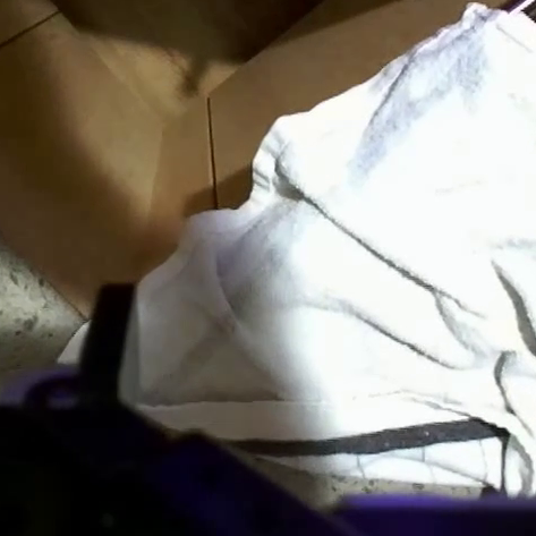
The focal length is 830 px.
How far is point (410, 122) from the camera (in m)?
0.43
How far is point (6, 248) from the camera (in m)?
0.44
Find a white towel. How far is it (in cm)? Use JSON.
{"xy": [362, 312], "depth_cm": 45.2}
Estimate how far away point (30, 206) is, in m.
0.51
